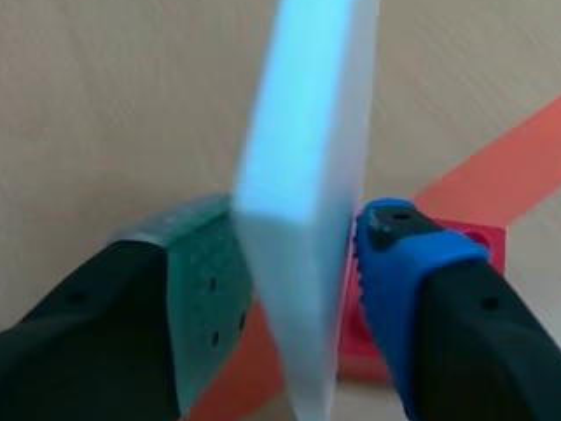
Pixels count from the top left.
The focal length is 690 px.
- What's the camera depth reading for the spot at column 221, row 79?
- 0.192 m
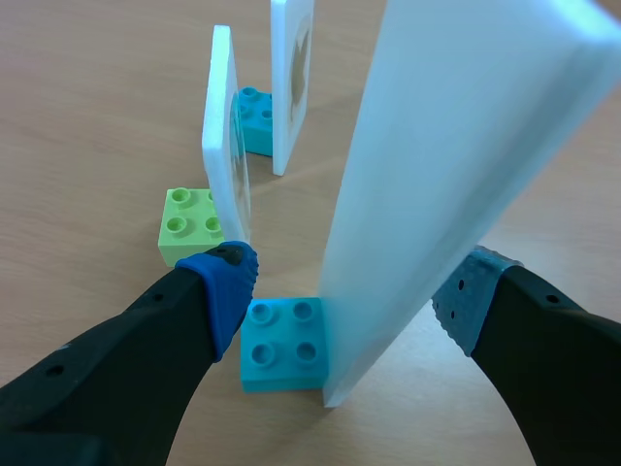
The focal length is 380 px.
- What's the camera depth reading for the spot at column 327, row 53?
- 0.276 m
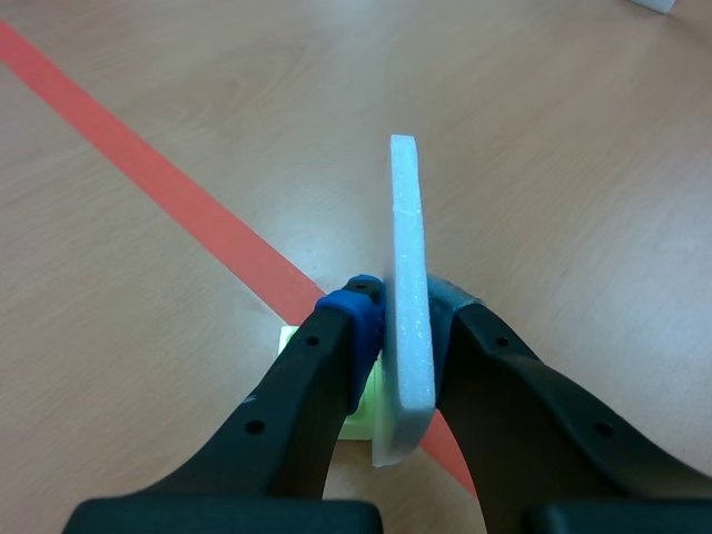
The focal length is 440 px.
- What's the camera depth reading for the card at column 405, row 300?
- 0.086 m
